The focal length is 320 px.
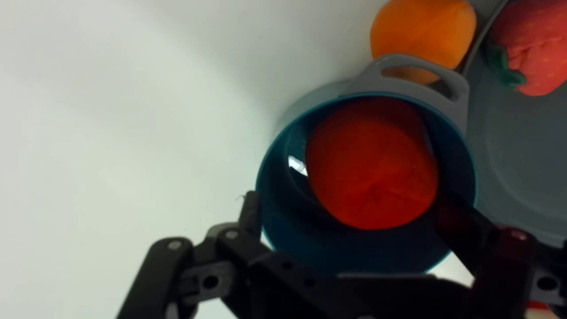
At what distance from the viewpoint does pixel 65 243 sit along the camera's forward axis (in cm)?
28.4

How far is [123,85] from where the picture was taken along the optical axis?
0.235 m

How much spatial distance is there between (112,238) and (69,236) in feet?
0.123

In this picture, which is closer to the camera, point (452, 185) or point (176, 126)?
point (452, 185)

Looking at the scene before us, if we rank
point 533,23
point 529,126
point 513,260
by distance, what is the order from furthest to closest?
point 529,126 > point 533,23 > point 513,260

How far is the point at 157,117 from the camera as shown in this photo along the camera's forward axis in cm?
24.2

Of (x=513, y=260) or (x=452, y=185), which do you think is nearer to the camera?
(x=513, y=260)

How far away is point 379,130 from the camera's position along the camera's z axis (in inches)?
6.66

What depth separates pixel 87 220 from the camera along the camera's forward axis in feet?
0.903

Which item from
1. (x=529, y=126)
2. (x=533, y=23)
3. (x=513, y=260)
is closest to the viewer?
(x=513, y=260)

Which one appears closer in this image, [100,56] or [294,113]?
[294,113]

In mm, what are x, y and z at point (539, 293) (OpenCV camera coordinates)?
(88, 46, 113)

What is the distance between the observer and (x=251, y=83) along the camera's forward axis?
23.1cm

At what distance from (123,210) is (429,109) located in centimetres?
24.3

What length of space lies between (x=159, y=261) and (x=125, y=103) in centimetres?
17.6

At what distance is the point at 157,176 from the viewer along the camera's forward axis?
25.9cm

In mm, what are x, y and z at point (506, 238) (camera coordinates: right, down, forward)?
(76, 27, 112)

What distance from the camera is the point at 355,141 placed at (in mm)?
171

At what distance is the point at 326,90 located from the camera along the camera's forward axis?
0.213 metres

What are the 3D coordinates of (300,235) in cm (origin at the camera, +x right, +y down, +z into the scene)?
(1.0, 4.8, 20.9)

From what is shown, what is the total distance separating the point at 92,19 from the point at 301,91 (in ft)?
0.492

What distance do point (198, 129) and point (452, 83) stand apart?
0.561ft

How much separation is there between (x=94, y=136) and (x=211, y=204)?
0.338ft
